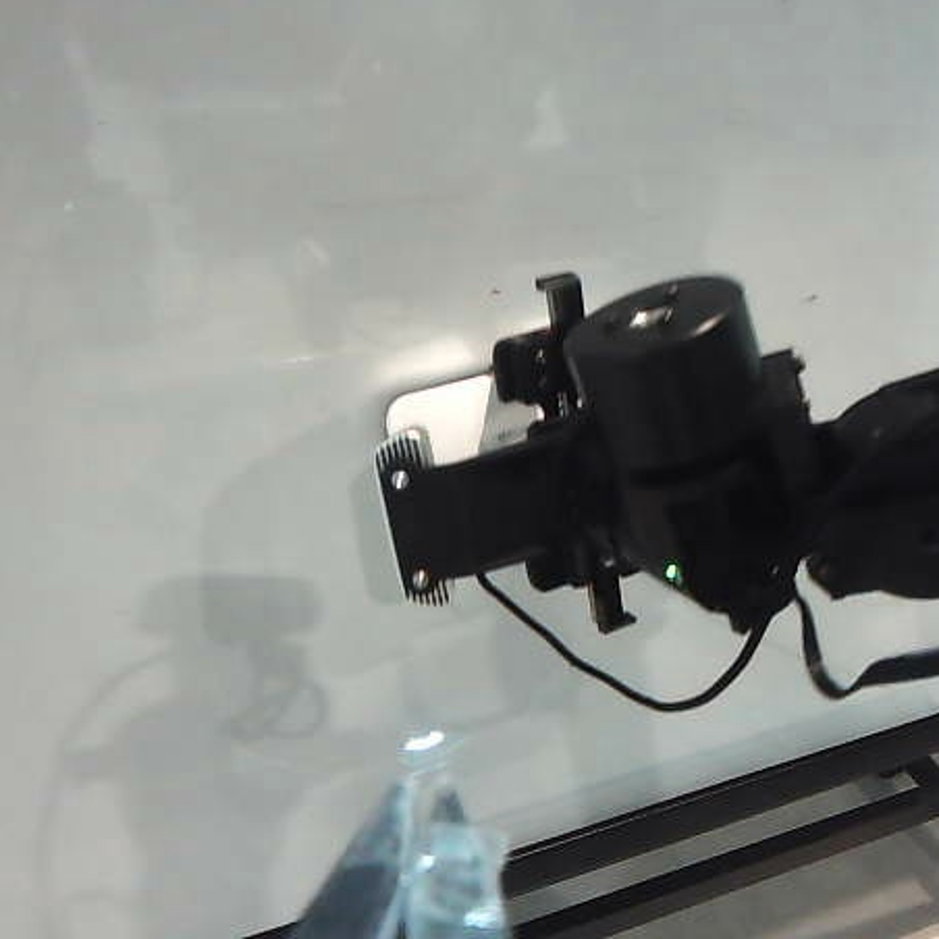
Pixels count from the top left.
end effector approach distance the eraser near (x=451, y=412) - 397 mm.
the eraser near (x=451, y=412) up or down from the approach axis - Down.
